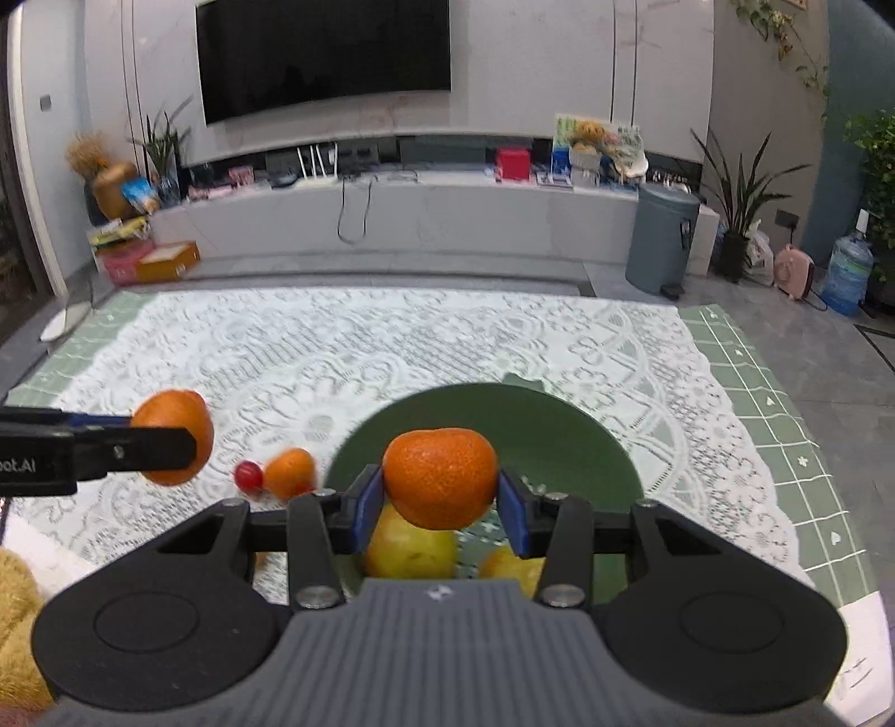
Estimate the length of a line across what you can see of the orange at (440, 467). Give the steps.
Physical size ≈ 3.5 cm
Opposite edges: (439, 429), (442, 529)
Apparent size = √((442 - 439)² + (529 - 429)²) = 100 px
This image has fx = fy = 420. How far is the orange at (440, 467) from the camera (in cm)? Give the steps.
Distance from the camera = focal length · physical size / apparent size = 420 · 3.5 / 100 = 14.7 cm
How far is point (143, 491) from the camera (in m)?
0.320
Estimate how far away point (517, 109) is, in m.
1.535
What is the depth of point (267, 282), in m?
1.611
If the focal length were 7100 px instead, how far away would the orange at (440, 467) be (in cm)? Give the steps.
Distance from the camera = focal length · physical size / apparent size = 7100 · 3.5 / 100 = 248.5 cm
